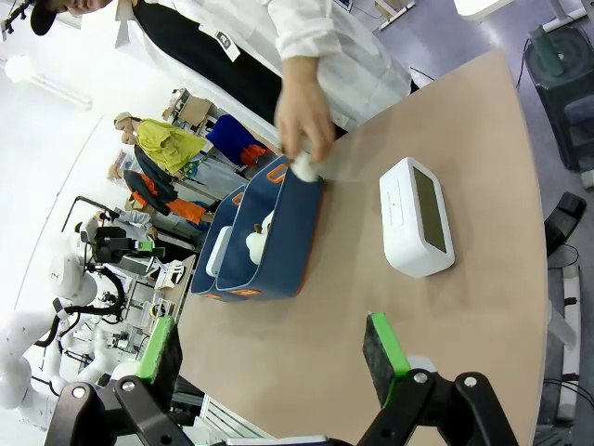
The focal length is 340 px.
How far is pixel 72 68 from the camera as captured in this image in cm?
351.8

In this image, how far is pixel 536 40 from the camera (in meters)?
0.610

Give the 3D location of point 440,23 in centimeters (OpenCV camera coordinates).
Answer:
(101.1, -145.6, 190.6)

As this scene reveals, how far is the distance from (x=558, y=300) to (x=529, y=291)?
0.856 m

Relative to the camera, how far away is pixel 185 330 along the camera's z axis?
1101 millimetres

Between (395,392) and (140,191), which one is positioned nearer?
(395,392)

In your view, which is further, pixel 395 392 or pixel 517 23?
pixel 517 23

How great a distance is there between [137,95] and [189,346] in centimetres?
414.5

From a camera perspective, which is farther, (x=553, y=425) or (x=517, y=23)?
(x=517, y=23)

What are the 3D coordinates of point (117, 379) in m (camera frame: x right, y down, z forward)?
(-0.057, 0.047, 0.088)

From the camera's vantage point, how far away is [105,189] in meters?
4.288

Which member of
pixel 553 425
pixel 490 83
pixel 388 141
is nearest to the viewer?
pixel 490 83

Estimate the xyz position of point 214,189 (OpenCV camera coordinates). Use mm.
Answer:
(-984, -484, 3897)

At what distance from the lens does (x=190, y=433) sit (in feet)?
3.014

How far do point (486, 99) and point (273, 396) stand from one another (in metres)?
0.574

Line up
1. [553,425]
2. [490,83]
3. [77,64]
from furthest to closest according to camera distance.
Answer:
[77,64] > [553,425] > [490,83]

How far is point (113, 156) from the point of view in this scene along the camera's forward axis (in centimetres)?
441.8

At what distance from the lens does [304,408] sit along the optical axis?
0.456 metres

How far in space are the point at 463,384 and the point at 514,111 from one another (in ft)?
1.271

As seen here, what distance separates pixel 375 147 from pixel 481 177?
0.243 m

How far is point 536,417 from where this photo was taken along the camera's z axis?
0.672 feet

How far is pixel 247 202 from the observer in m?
0.766

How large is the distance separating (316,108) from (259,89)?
25.8 centimetres
